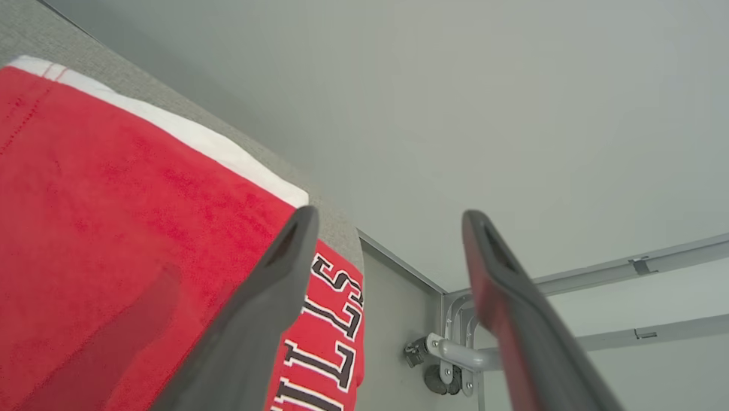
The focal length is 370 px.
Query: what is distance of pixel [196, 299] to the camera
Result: ~18.7 cm
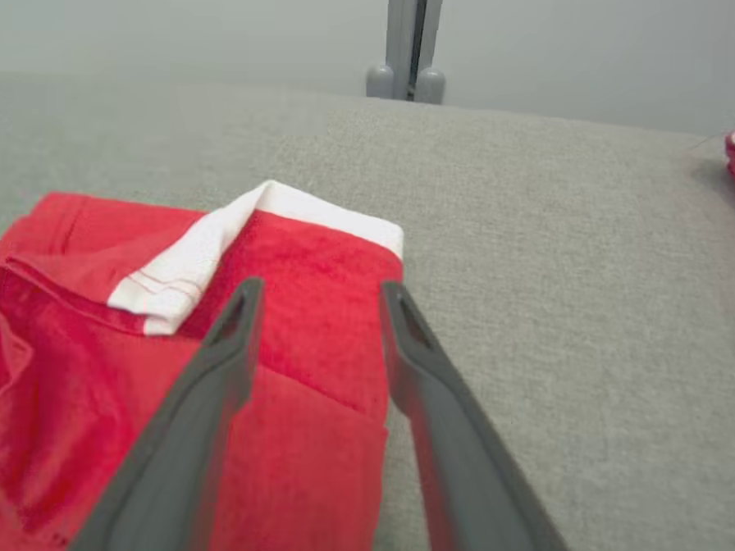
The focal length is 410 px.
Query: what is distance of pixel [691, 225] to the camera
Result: ~24.0 cm
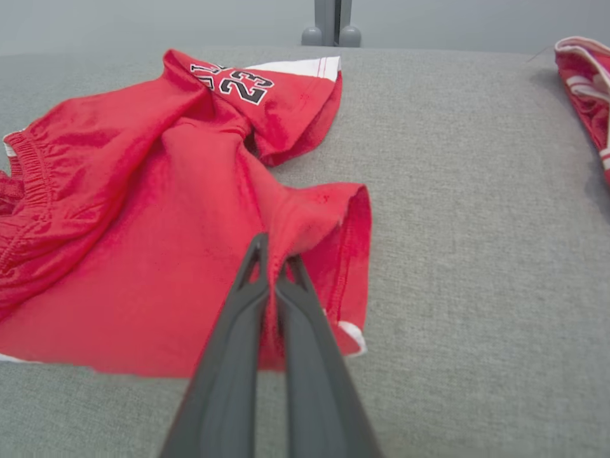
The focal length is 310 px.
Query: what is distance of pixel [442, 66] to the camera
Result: ~30.5 cm
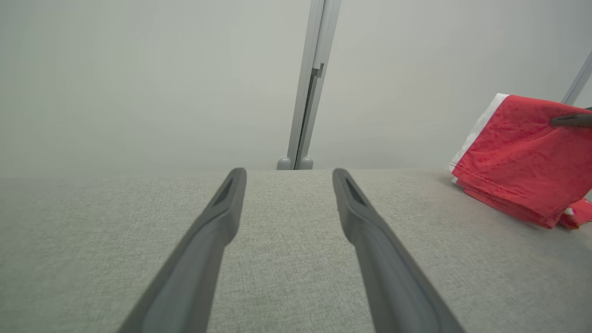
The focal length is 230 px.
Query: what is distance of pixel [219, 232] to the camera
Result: ~7.4 cm
